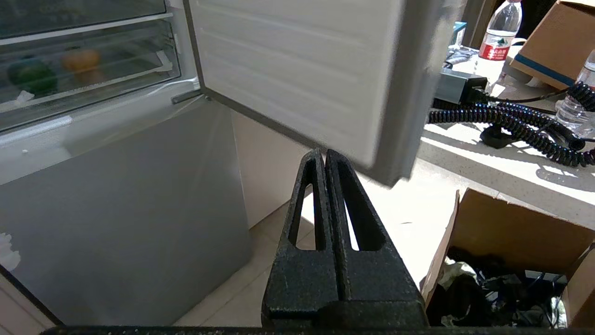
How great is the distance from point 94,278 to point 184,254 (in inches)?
9.30

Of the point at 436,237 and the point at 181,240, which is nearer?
the point at 181,240

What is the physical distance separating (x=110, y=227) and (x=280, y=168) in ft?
2.079

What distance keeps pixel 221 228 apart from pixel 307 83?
0.634 meters

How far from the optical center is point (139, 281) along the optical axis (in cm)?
80.8

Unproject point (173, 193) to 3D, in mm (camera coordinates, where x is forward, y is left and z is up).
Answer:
(771, 325, -67)

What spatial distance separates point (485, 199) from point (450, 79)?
0.599 meters

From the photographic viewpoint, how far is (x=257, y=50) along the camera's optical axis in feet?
1.776

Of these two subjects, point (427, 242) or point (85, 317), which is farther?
point (427, 242)

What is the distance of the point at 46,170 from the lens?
54.7cm

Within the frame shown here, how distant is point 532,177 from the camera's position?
0.427 meters

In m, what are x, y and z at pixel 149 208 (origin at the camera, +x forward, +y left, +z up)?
(0.738, 0.371, -0.103)

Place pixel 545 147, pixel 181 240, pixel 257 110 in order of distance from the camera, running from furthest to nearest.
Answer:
pixel 181 240
pixel 257 110
pixel 545 147

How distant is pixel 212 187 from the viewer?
86.2 centimetres

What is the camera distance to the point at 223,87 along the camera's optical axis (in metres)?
0.676

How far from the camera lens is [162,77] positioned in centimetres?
72.0

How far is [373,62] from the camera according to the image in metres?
0.399
